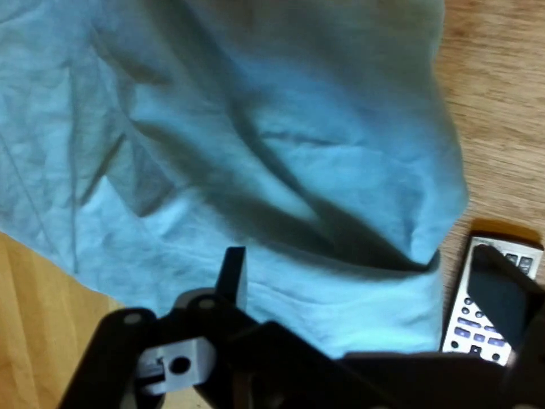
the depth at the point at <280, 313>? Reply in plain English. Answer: Roughly 8.0 inches.
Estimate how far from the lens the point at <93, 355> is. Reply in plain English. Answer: Somewhere near 3.7 inches.
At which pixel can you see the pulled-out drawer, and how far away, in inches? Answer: I'd need a view that shows the pulled-out drawer, and this one doesn't.
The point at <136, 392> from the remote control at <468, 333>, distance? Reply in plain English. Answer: Close to 12.9 inches.
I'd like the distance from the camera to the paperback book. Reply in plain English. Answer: I don't see the paperback book anywhere in the frame.
